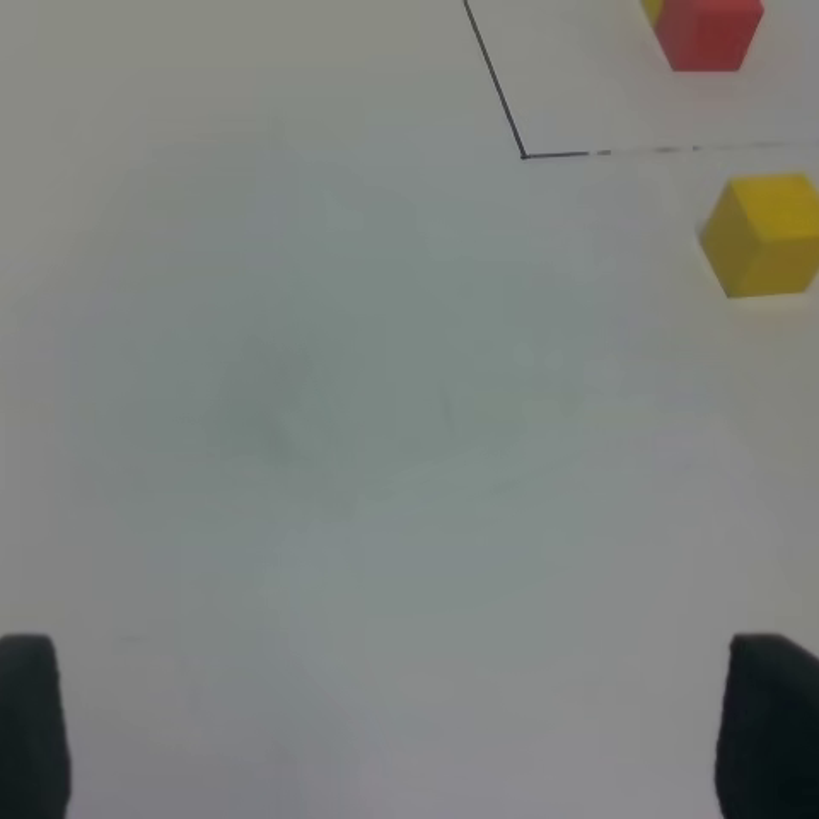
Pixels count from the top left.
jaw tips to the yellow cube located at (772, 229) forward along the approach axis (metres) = 0.35
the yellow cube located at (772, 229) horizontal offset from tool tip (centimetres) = right: 17
